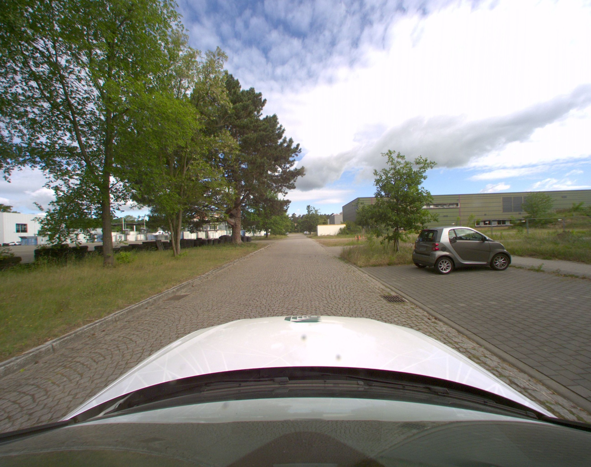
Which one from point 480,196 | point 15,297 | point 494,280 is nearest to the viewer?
point 15,297

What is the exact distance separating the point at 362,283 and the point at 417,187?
7416mm

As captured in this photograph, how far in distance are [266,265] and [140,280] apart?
16.7 ft

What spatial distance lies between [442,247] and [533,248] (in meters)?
5.61

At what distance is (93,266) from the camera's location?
8591mm

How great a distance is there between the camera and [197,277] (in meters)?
8.01

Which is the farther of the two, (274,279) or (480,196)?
(480,196)

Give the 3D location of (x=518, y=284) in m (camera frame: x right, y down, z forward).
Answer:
(5.50, 1.31, 5.55)

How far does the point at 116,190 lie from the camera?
10.2 metres

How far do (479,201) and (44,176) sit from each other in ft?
268

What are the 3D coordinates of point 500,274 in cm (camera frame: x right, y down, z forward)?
(606, 127, 667)

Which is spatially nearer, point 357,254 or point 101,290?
point 101,290

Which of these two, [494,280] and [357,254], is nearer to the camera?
[494,280]

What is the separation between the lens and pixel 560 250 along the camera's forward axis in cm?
844

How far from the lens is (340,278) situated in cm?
723

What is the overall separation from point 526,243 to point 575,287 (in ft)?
20.4

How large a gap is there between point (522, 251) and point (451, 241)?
5.20 m

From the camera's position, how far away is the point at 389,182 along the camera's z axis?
1159 cm

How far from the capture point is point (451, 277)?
6.78 meters

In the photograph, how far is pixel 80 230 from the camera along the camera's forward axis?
9.14m

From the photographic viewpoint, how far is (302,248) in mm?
20457

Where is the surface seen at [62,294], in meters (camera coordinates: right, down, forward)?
(-5.62, 1.45, 5.23)

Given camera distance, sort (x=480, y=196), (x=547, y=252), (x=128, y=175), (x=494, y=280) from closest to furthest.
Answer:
(x=494, y=280) → (x=128, y=175) → (x=547, y=252) → (x=480, y=196)
